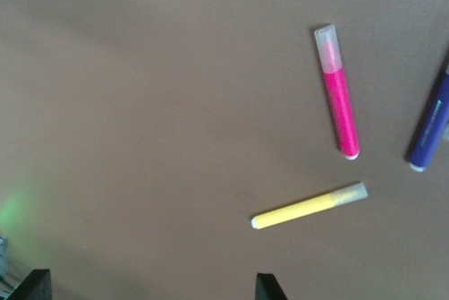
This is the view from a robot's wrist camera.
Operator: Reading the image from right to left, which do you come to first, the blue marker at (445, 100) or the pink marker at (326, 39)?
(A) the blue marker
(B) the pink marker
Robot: A
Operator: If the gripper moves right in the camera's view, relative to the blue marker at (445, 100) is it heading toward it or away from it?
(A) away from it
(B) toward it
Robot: B
